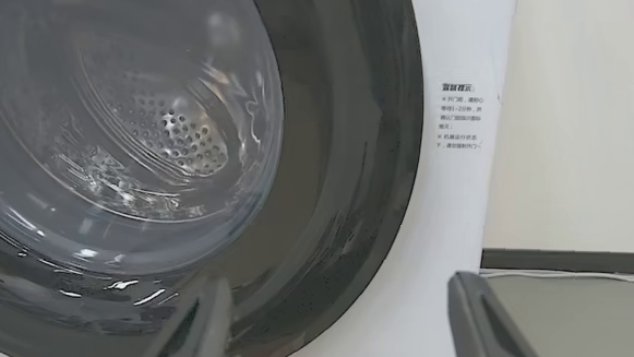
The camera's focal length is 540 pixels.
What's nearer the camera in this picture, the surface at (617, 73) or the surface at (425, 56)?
The surface at (425, 56)
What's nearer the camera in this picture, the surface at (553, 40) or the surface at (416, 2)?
The surface at (416, 2)
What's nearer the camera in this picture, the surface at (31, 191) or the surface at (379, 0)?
The surface at (379, 0)
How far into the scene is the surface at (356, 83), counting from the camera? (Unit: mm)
333 millimetres
